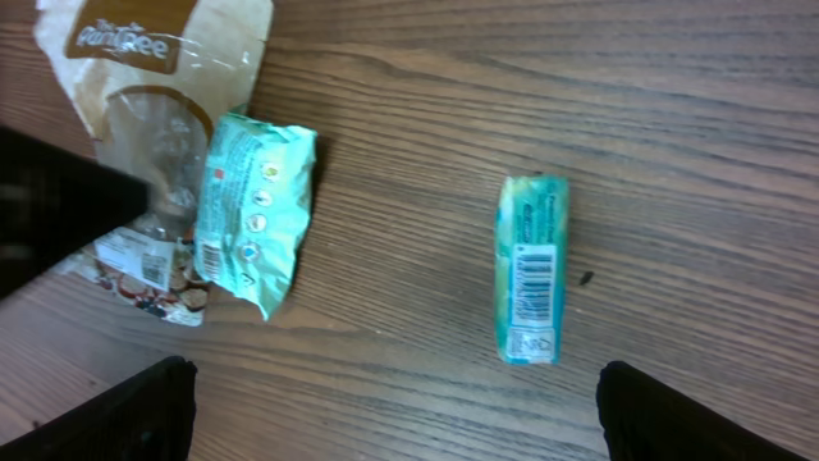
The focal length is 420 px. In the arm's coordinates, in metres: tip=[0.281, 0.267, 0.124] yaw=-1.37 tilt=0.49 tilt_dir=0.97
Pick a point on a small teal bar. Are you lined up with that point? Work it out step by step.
Small teal bar: at (531, 268)
Where the gripper would land: (495, 276)
Gap right in the picture ≈ 0.022 m
Gap up in the picture ≈ 0.014 m
Picture right, in the arm's axes = (cos(yaw), sin(yaw)) = (cos(-1.37), sin(-1.37)) = (0.199, -0.980)
Picture up, in the arm's axes = (-sin(yaw), cos(yaw)) = (0.980, 0.199)
Move = gap right × picture right + gap up × picture up = 0.022 × (0.199, -0.980) + 0.014 × (0.980, 0.199) = (0.018, -0.019) m
Goal = tip + move = (0.281, 0.267) + (0.018, -0.019) = (0.299, 0.248) m
Distance to move = √(0.018² + (-0.019)²) = 0.026 m
Lined up (within 0.02 m)? 0.026 ≥ 0.02, so no
